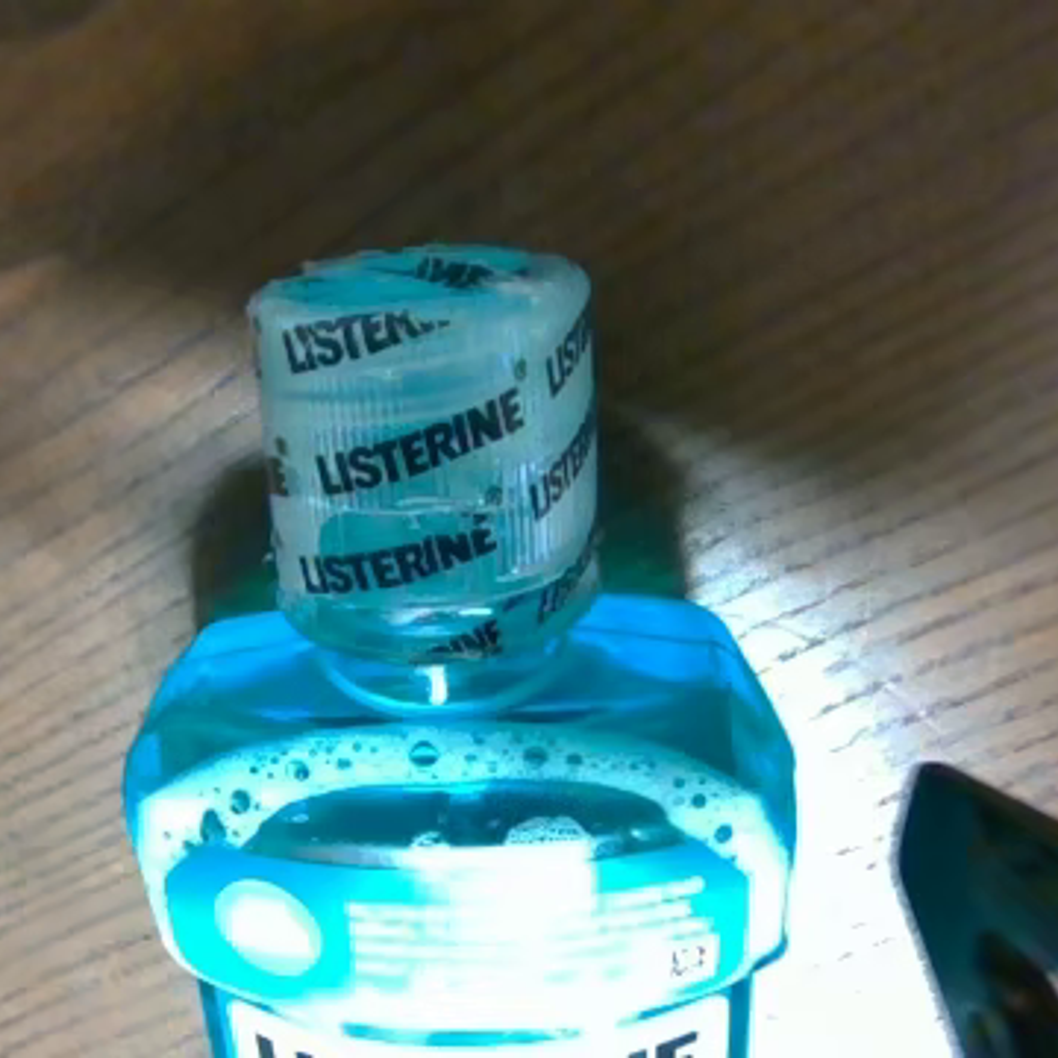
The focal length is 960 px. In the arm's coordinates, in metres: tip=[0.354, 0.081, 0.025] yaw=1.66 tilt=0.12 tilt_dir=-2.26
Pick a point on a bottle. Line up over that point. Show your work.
Bottle: at (456, 783)
Going straight down, the gripper lands at: (392, 875)
Offset right in the image ≈ 0.006 m
Offset up in the image ≈ 0.012 m
Image right, in the arm's axes = (cos(yaw), sin(yaw)) = (cos(1.66), sin(1.66)) = (-0.089, 0.996)
Image up, in the arm's axes = (-sin(yaw), cos(yaw)) = (-0.996, -0.089)
Move = offset right × image right + offset up × image up = 0.006 × (-0.089, 0.996) + 0.012 × (-0.996, -0.089) = (-0.012, 0.005) m
Goal = tip + move = (0.354, 0.081) + (-0.012, 0.005) = (0.342, 0.086) m
Length of the move = √((-0.012)² + 0.005²) = 0.013 m
Lined up before moving (within 0.02 m)? 0.013 < 0.02, so yes
